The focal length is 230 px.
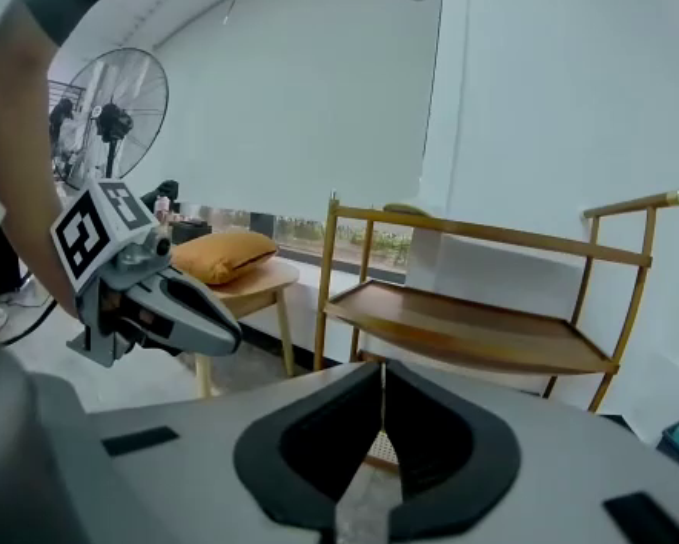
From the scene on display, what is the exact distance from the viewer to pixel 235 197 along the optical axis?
1.253 meters

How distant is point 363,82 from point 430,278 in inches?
34.74

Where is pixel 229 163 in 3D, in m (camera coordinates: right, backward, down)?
(-0.653, -1.242, -0.606)

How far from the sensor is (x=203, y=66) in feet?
4.244

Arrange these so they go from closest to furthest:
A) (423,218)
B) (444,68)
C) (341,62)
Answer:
(423,218) → (444,68) → (341,62)

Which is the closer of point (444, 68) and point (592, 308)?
point (592, 308)

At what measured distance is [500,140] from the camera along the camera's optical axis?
52.2cm

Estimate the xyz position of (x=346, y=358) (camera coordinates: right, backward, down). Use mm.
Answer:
(20, -896, 341)

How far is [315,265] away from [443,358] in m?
0.800

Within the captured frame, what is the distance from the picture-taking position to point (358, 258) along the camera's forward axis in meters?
1.053

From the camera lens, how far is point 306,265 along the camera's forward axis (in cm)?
112.6

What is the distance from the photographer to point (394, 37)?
28.41 inches

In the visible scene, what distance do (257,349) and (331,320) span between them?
16.87 inches

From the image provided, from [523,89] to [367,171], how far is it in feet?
2.101

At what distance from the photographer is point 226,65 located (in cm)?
117.8

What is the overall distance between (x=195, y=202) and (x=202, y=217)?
0.360 feet

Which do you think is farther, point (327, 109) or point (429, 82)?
point (327, 109)

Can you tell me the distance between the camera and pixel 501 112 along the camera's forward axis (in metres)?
0.499

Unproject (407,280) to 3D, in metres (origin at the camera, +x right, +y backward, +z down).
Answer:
(0.217, -0.723, 0.029)

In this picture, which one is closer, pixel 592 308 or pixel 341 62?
pixel 592 308

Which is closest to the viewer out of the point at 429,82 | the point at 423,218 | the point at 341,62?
the point at 423,218

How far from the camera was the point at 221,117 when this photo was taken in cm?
123.4

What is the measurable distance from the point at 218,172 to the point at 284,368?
115.1 cm
